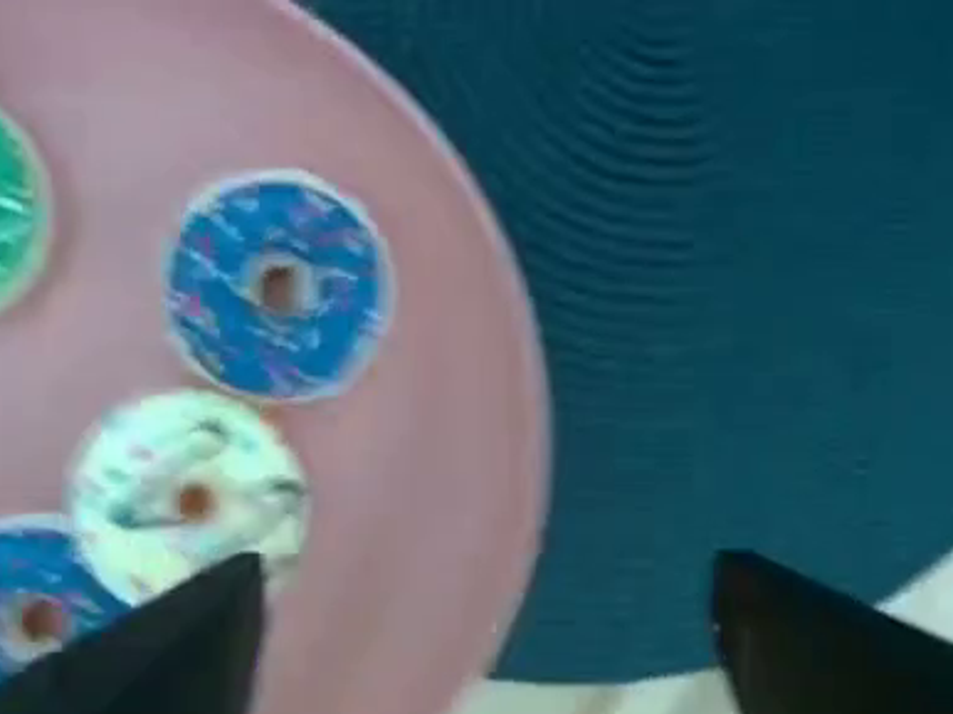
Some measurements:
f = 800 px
**How do I reposition the tool tip sideways and up or down so it's aimed at the pink plate @ [366, 149]?**
left 22mm, then up 58mm

**How much reach is still needed along the approach axis to get level with the pink plate @ [366, 149]?**
~81mm

